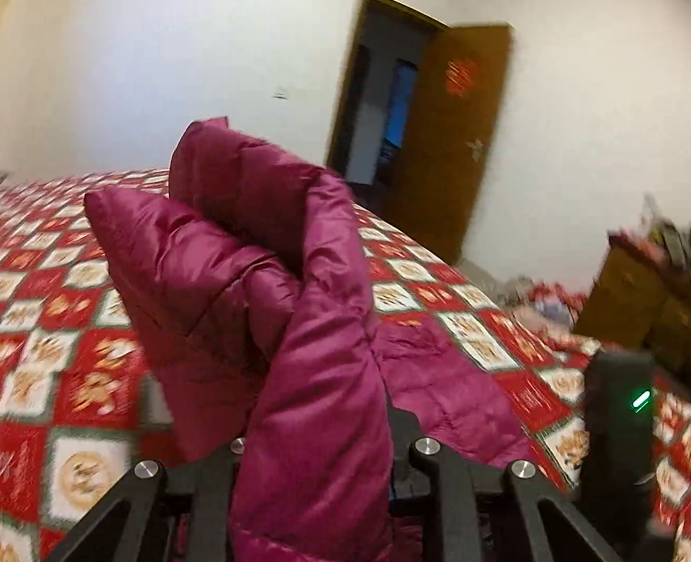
**Question:** I need to know which of the spot at pixel (x=419, y=54) and the spot at pixel (x=591, y=234) is farther from the camera.
**Answer:** The spot at pixel (x=419, y=54) is farther.

**Question:** I need to know which of the spot at pixel (x=199, y=48) and the spot at pixel (x=88, y=263) is farther from the camera.
**Answer:** The spot at pixel (x=199, y=48) is farther.

**Question:** I need to know which of the spot at pixel (x=563, y=323) and the spot at pixel (x=487, y=62) is farther from the camera.
**Answer:** The spot at pixel (x=487, y=62) is farther.

**Question:** Can you estimate how far the spot at pixel (x=199, y=48) is from the spot at pixel (x=419, y=54)?
**Answer:** 2.01 m

**Question:** Looking at this photo, what's the depth of the spot at pixel (x=547, y=312)?
**Answer:** Close to 1.41 m.

